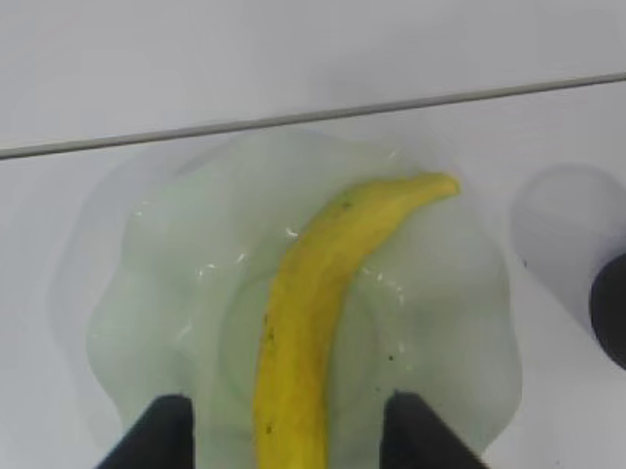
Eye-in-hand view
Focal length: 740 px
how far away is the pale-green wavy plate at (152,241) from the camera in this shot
38.6 centimeters.
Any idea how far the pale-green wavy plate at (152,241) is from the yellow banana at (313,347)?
10.1 centimeters
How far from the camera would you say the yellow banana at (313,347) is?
Somewhere near 38.4 centimeters.
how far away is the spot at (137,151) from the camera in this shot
Roughly 44.3 centimeters from the viewpoint.
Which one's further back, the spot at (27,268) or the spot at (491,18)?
The spot at (491,18) is the farther one.
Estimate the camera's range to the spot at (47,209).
Its depth is about 42.6 centimeters.
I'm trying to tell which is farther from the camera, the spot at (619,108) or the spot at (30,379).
The spot at (619,108) sits farther back.
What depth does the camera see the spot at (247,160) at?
Somewhere near 40.0 centimeters.
